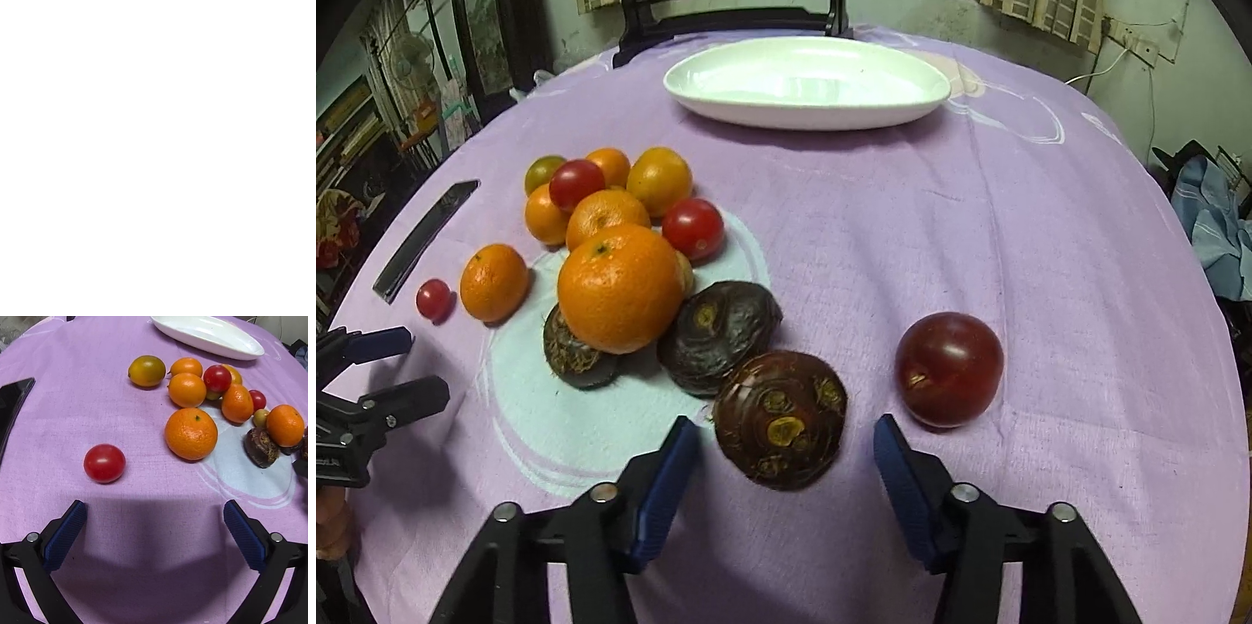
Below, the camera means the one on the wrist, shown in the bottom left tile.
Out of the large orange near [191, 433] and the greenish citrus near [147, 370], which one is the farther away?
the greenish citrus
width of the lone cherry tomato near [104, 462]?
roughly 1.2 inches
